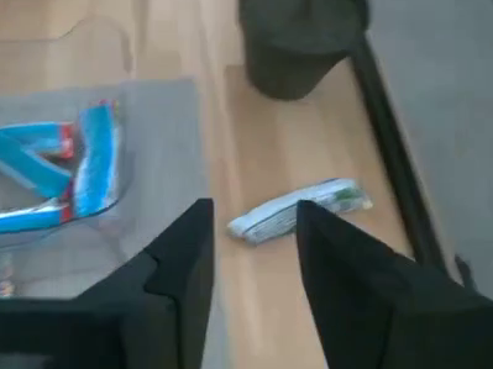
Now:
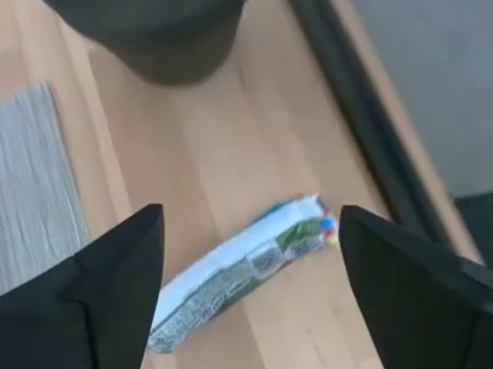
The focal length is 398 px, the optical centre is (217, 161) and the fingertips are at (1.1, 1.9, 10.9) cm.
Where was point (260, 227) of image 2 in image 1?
[321, 187]
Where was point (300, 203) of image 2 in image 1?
[347, 180]
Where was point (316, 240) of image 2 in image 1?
[356, 201]
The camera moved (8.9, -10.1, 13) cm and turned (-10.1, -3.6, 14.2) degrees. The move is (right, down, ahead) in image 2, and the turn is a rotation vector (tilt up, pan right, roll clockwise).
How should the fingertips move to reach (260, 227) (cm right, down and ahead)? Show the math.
Same point in image 1: (321, 187)
Lens distortion: small
Corrected for the turn = (321, 187) rotated by (10.1, 3.6, -14.2) degrees = (344, 87)
Disparity in y = 87 - 227 = -140 px
Pixels from centre = 87 - 161 = -74 px
Depth = (focal length * move down - pixels from centre * move ahead) / disparity = (398 * (-10.1) - (-74) * 13) / (-140) = (-4019.8 - (-962)) / (-140) = -3057.8 / (-140) = 21.8 cm
Right of the camera = (x - centre x) * depth / focal length = (260 - 217) * 21.8 / 398 = 2.4 cm
Down from the camera = (y - centre y) * depth / focal length = (227 - 161) * 21.8 / 398 = 3.6 cm
From the fingertips = (right, down, depth) - fingertips = (2.4, 3.6, 21.8) - (1.1, 1.9, 10.9) = (1.3, 1.7, 10.9) cm
Is that point where the fingertips would close? no
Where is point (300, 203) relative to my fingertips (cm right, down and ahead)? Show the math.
Same point in image 1: (347, 180)
Lens distortion: small
Corrected for the turn = (347, 180) rotated by (10.1, 3.6, -14.2) degrees = (369, 73)
Disparity in y = 73 - 203 = -130 px
Pixels from centre = 73 - 161 = -88 px
Depth = (focal length * move down - pixels from centre * move ahead) / disparity = (398 * (-10.1) - (-88) * 13) / (-130) = (-4019.8 - (-1144)) / (-130) = -2875.8 / (-130) = 22.1 cm
Right of the camera = (x - centre x) * depth / focal length = (300 - 217) * 22.1 / 398 = 4.6 cm
Down from the camera = (y - centre y) * depth / focal length = (203 - 161) * 22.1 / 398 = 2.3 cm
From the fingertips = (right, down, depth) - fingertips = (4.6, 2.3, 22.1) - (1.1, 1.9, 10.9) = (3.5, 0.4, 11.2) cm
Is that point where the fingertips would close? no
